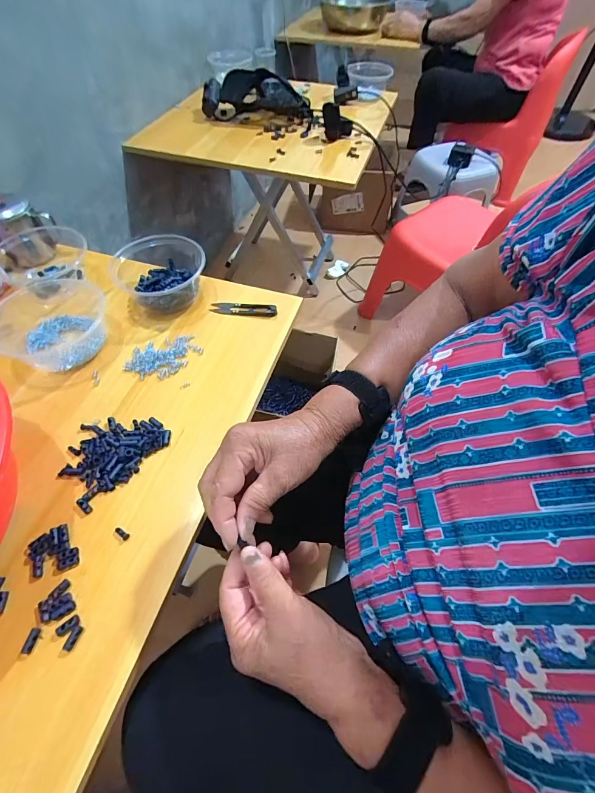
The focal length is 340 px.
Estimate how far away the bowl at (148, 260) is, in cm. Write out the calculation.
Edge pixels: (111, 267), (204, 267)
Physical size ≈ 14.6 cm
Apparent size = 204 − 111 = 93 px
Depth = focal length × physical size ÷ apparent size = 340 × 14.6 ÷ 93 = 53.4 cm
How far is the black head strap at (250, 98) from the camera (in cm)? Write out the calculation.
Edge pixels: (201, 100), (309, 101)
Physical size ≈ 28.8 cm
Apparent size = √((309 − 201)² + (101 − 100)²) = 108 px
Depth = focal length × physical size ÷ apparent size = 340 × 28.8 ÷ 108 = 90.7 cm
